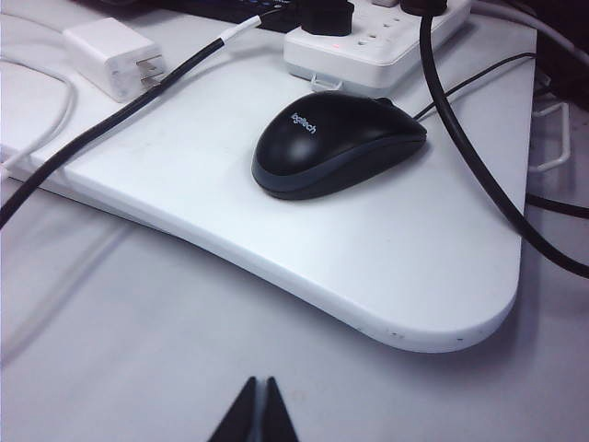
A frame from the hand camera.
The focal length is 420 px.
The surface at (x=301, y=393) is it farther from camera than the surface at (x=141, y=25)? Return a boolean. false
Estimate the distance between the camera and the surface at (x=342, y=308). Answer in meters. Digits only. 0.185
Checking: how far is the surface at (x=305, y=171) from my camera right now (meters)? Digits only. 0.217
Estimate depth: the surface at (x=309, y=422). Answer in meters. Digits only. 0.192
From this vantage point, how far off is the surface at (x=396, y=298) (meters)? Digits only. 0.185
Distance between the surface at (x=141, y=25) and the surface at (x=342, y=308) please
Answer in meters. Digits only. 0.351
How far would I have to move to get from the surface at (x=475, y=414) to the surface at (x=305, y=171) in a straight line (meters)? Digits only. 0.143
